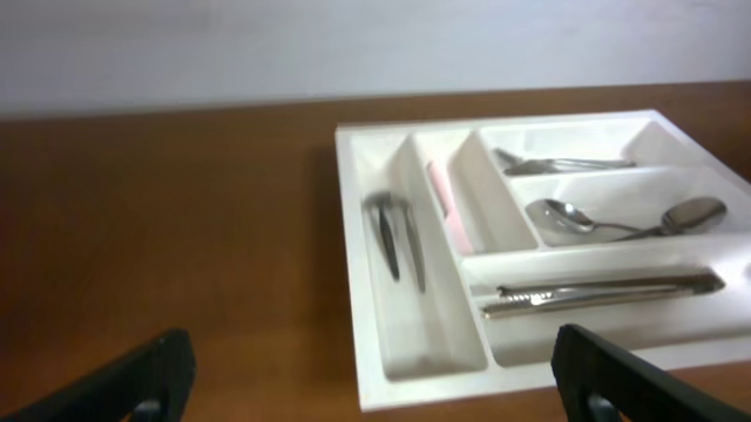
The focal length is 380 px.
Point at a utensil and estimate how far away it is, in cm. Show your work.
Position in the image: (530, 299)
Edge pixels: (491, 303), (717, 277)
Apparent size = sqrt((717 - 491)^2 + (303 - 277)^2) = 227 px
True size: about 21.7 cm
Depth = focal length * true size / apparent size = 380 * 21.7 / 227 = 36.3 cm
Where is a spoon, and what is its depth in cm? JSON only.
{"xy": [569, 217], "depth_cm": 41.1}
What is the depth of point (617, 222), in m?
0.423
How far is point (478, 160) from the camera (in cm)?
46.2
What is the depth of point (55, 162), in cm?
49.8
